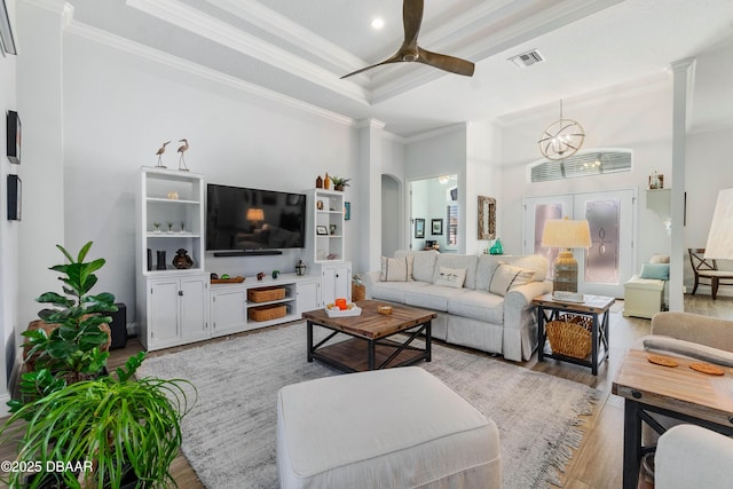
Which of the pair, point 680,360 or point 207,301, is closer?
point 680,360

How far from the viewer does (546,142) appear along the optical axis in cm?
633

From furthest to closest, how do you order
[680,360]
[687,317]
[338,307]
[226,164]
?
[226,164] > [338,307] > [687,317] > [680,360]

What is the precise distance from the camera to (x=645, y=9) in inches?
116

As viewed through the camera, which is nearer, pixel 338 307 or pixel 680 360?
pixel 680 360

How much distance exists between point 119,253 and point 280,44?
3017 millimetres

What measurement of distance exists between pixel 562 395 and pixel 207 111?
4865 millimetres

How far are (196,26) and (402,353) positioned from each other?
12.8ft

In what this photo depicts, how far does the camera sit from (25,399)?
2.02 m

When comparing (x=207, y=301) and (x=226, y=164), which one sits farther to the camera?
(x=226, y=164)

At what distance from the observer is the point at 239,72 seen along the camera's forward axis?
13.9ft

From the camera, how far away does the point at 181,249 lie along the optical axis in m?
3.92

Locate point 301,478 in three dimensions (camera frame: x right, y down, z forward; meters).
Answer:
(-0.21, 0.75, 1.06)

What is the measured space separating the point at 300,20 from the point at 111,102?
2242 mm

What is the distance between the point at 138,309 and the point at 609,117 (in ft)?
25.3

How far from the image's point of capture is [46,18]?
2.92 m

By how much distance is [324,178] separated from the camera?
217 inches

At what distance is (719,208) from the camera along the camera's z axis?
1115 mm

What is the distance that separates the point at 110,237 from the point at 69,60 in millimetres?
1802

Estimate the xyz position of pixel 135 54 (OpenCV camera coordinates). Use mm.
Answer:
(-2574, -2121, 3664)

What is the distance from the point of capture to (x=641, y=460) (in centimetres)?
149

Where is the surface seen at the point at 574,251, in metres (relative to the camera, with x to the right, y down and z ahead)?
(4.08, 0.13, 6.45)

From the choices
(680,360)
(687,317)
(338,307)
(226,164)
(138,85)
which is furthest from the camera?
(226,164)
